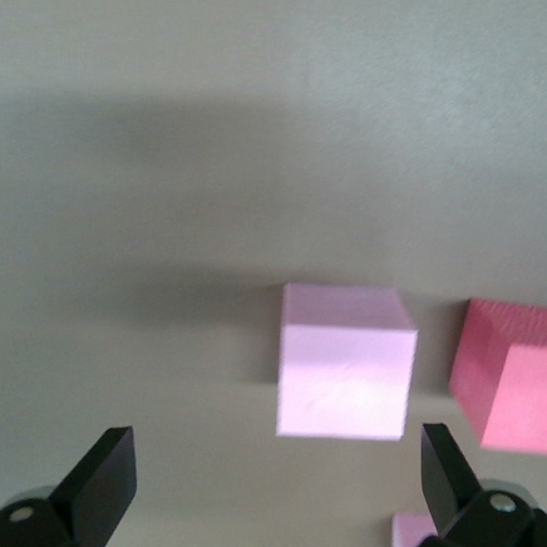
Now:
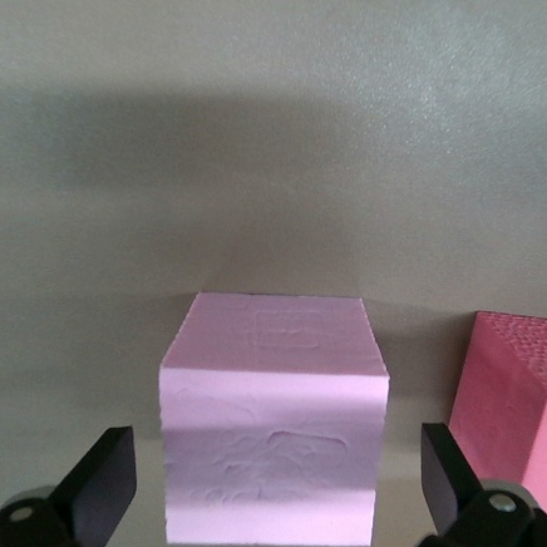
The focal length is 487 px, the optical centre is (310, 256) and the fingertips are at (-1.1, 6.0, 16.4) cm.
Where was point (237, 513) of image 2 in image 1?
[322, 416]
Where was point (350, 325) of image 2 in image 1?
[390, 304]
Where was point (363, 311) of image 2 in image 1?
[396, 296]
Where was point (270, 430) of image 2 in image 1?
[345, 364]
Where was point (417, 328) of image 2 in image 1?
[430, 309]
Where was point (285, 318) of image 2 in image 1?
[347, 299]
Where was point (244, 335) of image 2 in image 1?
[326, 308]
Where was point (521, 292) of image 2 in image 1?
[500, 285]
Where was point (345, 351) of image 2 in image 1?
[390, 317]
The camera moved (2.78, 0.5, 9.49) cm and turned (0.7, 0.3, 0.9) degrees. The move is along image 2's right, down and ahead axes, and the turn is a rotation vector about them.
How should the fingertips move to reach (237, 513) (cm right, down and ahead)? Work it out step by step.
Match in image 1: (322, 416)
Lens distortion: small
With the camera's turn undone = (322, 416) rotated by (-0.7, -0.3, -0.9) degrees = (322, 422)
Disparity in y = 422 - 513 = -91 px
Pixels from centre = 422 - 256 = 166 px
Depth = (focal length * move down - pixels from centre * move ahead) / disparity = (487 * 0.5 - 166 * 9.49) / (-91) = (243.5 - 1575.34) / (-91) = -1331.84 / (-91) = 14.6 cm
Right of the camera = (x - centre x) * depth / focal length = (237 - 310) * 14.6 / 487 = -2.2 cm
Down from the camera = (y - centre y) * depth / focal length = (513 - 256) * 14.6 / 487 = 7.7 cm
From the fingertips = (right, down, depth) - fingertips = (-2.2, 7.7, 14.6) - (-1.1, 6.0, 16.4) = (-1.1, 1.7, -1.8) cm
Between the fingers? maybe
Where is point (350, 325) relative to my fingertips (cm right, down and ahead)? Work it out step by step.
Match in image 1: (390, 304)
Lens distortion: small
With the camera's turn undone = (390, 304) rotated by (-0.7, -0.3, -0.9) degrees = (388, 309)
Disparity in x = 388 - 350 = 38 px
Pixels from centre = 388 - 310 = 78 px
Depth = (focal length * move right - pixels from centre * move ahead) / disparity = (487 * 2.78 - 78 * 9.49) / 38 = (1353.86 - 740.22) / 38 = 613.64 / 38 = 16.1 cm
Right of the camera = (x - centre x) * depth / focal length = (350 - 310) * 16.1 / 487 = 1.3 cm
Down from the camera = (y - centre y) * depth / focal length = (325 - 256) * 16.1 / 487 = 2.3 cm
From the fingertips = (right, down, depth) - fingertips = (1.3, 2.3, 16.1) - (-1.1, 6.0, 16.4) = (2.4, -3.7, -0.3) cm
Between the fingers? no
